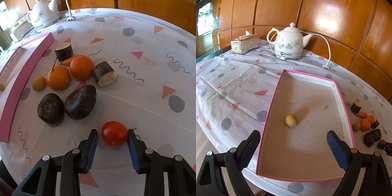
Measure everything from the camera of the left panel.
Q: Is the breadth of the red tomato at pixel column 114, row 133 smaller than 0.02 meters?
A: No
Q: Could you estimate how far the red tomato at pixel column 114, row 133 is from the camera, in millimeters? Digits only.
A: 104
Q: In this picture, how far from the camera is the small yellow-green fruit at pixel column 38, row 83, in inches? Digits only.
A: 5.6
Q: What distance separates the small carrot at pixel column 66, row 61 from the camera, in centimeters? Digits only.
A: 16.9
